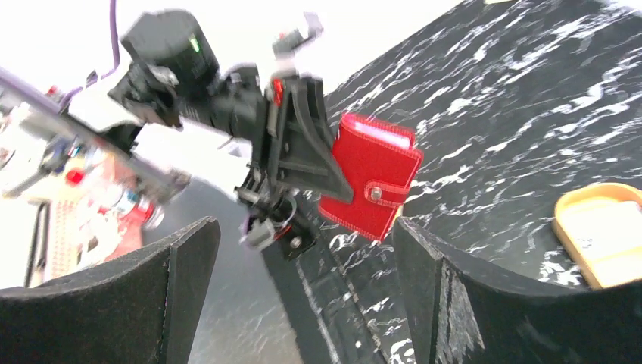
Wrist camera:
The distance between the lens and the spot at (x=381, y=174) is 0.29 meters.
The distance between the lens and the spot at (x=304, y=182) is 0.32 meters.
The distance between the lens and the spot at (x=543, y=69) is 0.61 meters.
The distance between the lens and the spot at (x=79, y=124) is 0.49 meters.
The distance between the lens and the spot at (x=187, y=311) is 0.11 meters.
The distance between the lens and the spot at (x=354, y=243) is 0.59 meters.
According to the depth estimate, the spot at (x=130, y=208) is 0.76 meters from the camera.
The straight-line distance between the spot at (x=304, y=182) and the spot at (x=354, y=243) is 0.30 meters.
